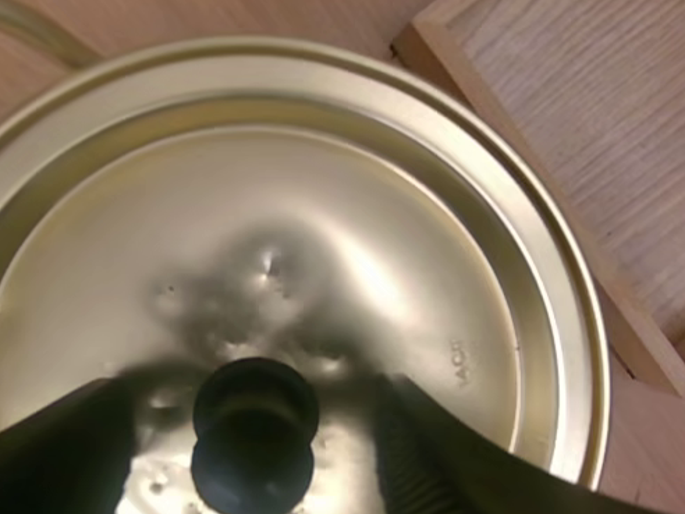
Of the spot at pixel column 617, row 350 and the lid at column 276, row 245, which one is farther from the camera?
the spot at pixel column 617, row 350

Of the spot at pixel column 16, row 236 and the spot at pixel column 439, row 74, which one is farther from the camera?
the spot at pixel column 439, row 74

Of the spot at pixel column 508, row 414 and the spot at pixel column 460, row 31, which one is farther from the camera?
the spot at pixel column 460, row 31

Of the spot at pixel column 362, row 465 and the spot at pixel column 224, row 495, which one is farther from the camera?
the spot at pixel column 362, row 465

Quick check: how far is the lid at column 276, row 245 from the spot at pixel column 16, row 236?
0.059 m

How far is it from the spot at pixel column 224, row 495 over to the spot at pixel column 460, row 31?
0.164 m

